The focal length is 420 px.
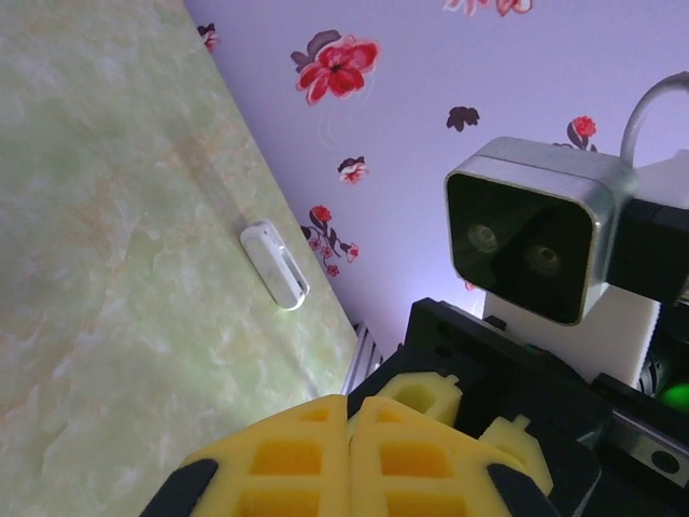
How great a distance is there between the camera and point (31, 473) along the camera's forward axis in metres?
0.216

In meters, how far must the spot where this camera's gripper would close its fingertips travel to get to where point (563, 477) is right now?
0.056

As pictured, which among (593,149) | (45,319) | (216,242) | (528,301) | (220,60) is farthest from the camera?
(220,60)

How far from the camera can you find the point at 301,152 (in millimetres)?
618

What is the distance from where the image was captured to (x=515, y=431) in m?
0.111

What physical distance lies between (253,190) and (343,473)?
1.617 ft

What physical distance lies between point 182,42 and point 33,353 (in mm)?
402

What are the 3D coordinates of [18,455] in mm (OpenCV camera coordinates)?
(-166, 100, 214)

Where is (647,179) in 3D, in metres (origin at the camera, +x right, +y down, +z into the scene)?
(0.073, -0.019, 0.100)

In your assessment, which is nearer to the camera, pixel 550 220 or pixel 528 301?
pixel 550 220

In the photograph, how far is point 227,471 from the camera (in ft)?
0.199

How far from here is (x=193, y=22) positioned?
1.754 ft

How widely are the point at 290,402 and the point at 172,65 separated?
38.5 cm

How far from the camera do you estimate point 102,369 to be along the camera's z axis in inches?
10.59

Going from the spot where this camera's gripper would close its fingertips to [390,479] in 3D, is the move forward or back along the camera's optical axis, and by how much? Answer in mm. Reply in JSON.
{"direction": "back", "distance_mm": 37}

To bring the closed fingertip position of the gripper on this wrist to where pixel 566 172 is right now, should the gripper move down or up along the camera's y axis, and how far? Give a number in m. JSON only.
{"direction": "up", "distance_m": 0.051}

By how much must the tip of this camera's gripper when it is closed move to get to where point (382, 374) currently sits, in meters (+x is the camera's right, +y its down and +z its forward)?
(0.011, 0.006, 0.035)

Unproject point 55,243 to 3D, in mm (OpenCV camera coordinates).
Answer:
(-186, -9, 269)

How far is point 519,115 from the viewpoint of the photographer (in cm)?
54.8

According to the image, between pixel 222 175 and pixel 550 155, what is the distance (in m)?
0.418

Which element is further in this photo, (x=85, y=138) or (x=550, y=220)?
(x=85, y=138)

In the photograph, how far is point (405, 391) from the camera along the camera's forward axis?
0.411 ft

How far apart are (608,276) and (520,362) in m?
0.037

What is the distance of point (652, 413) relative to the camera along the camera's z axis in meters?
0.119

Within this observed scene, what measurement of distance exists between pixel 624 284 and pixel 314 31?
1.812ft

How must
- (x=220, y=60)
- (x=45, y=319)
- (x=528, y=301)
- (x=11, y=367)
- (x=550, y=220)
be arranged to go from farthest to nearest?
(x=220, y=60) > (x=45, y=319) > (x=11, y=367) > (x=528, y=301) > (x=550, y=220)
